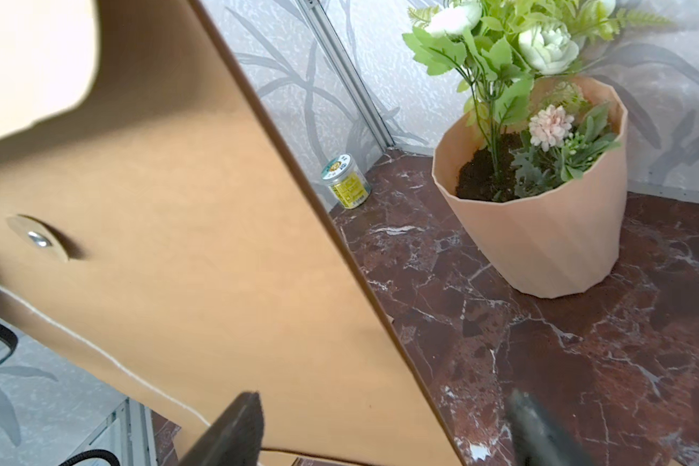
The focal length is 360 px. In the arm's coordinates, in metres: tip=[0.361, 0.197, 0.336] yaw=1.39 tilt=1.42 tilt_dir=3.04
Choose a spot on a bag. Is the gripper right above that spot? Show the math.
Bag: at (157, 155)
Where the gripper would land: below the picture
Gap right in the picture: about -0.029 m
Gap up in the picture: about 0.036 m
Picture right, in the arm's axes = (cos(yaw), sin(yaw)) = (cos(1.39), sin(1.39)) = (0.180, 0.984)
Picture up, in the arm's axes = (-sin(yaw), cos(yaw)) = (-0.984, 0.180)
Move = gap right * picture right + gap up * picture up = -0.029 * (0.180, 0.984) + 0.036 * (-0.984, 0.180) = (-0.041, -0.022) m
New position = tip + move = (0.361, 0.197) + (-0.041, -0.022) = (0.320, 0.175) m
Distance to move = sqrt((-0.041)^2 + (-0.022)^2) = 0.047 m
Lined up (within 0.02 m)? 0.047 >= 0.02, so no
